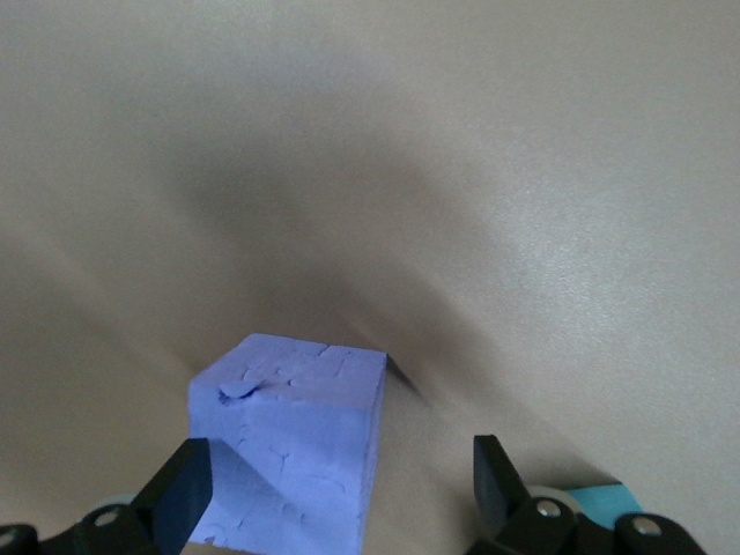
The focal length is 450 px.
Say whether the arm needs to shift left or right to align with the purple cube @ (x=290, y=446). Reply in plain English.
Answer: The purple cube @ (x=290, y=446) is positioned to the gripper's left.
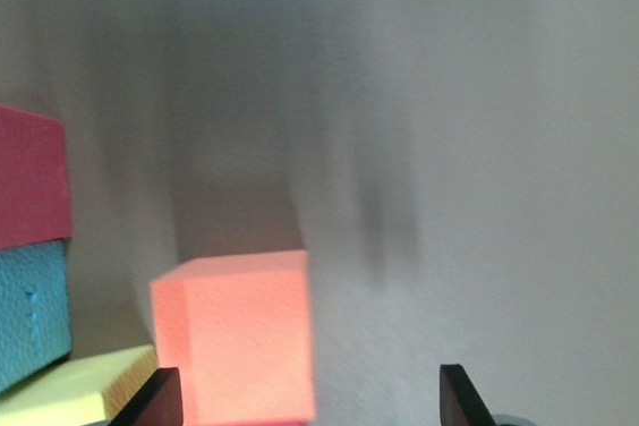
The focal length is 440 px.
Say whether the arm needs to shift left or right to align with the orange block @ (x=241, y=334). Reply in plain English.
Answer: The orange block @ (x=241, y=334) is positioned to the gripper's left.
